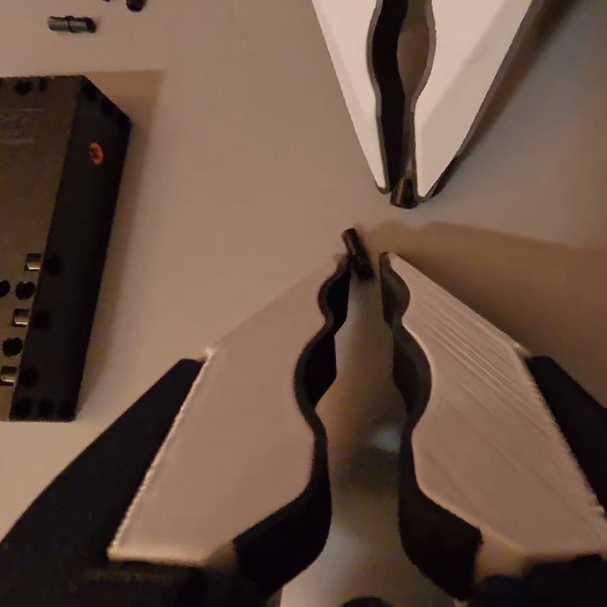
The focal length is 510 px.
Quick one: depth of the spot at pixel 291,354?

3.8 in

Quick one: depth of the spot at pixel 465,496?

2.7 in

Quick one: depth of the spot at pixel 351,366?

5.9 in

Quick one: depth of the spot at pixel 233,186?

6.9 in

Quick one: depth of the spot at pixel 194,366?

3.8 in

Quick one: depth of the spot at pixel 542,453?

2.9 in

